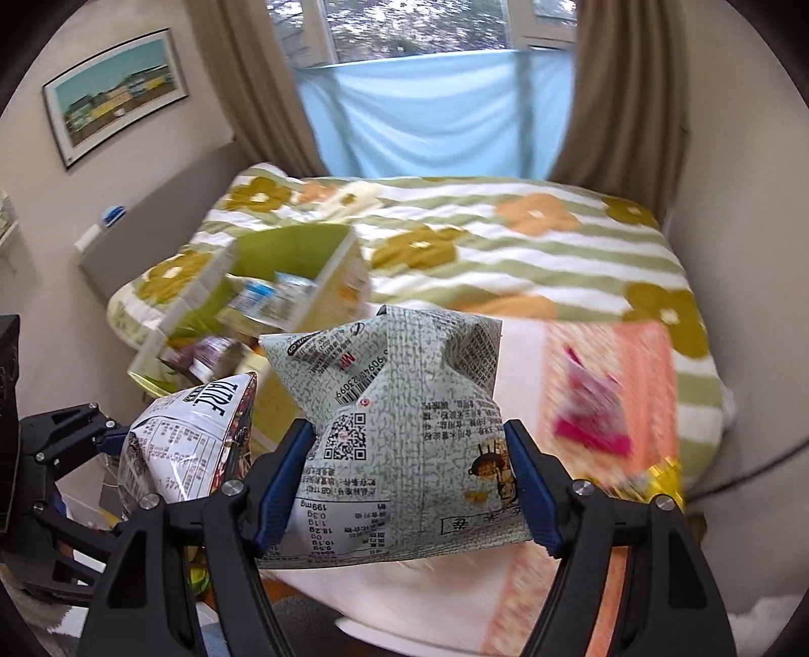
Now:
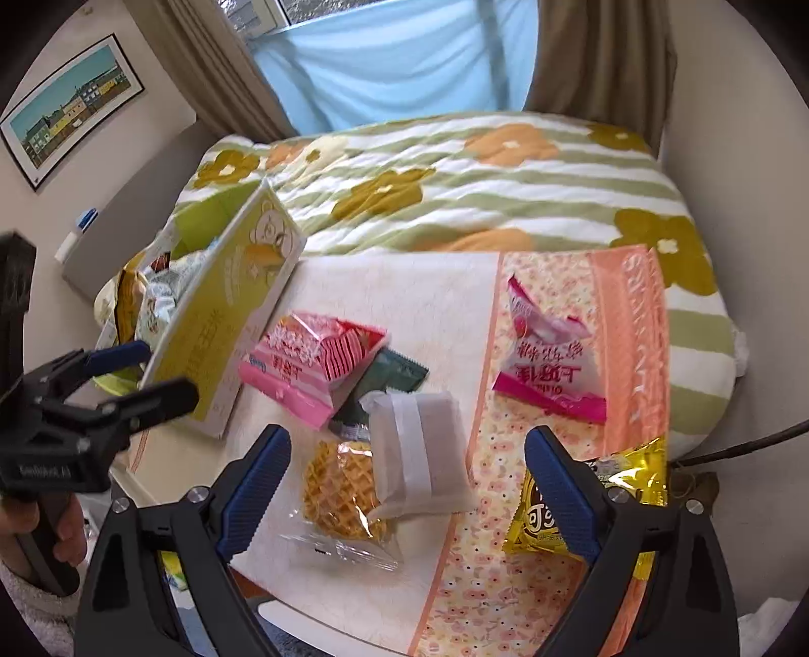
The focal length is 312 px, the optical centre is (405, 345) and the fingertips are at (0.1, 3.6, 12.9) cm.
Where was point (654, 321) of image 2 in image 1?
[665, 380]
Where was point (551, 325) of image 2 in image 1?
[597, 382]
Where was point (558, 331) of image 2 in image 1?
[601, 387]
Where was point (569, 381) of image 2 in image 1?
[608, 425]
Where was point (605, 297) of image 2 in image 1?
[628, 361]
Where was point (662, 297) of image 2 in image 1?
[671, 363]
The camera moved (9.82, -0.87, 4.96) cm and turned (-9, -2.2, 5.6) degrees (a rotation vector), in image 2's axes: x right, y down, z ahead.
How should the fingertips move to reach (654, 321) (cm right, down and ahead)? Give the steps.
Same point in image 1: (665, 380)
Lens distortion: too large to triangulate
Depth ≈ 20.4 cm
Right of the camera ≈ 21.4 cm
Down from the camera ≈ -2.1 cm
Offset = (right, down, depth) - fingertips = (21.4, -2.1, 20.4) - (0.1, 3.6, 12.9) = (21.3, -5.7, 7.5) cm
Between the fingers? no
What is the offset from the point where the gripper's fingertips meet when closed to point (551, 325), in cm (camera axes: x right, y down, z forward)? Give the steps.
Same point in image 1: (597, 382)
Lens distortion: too large to triangulate
Depth ≈ 21.9 cm
Right of the camera ≈ 11.2 cm
Down from the camera ≈ -1.5 cm
Offset = (right, down, depth) - fingertips = (11.2, -1.5, 21.9) - (0.1, 3.6, 12.9) = (11.1, -5.1, 9.0) cm
Between the fingers? no
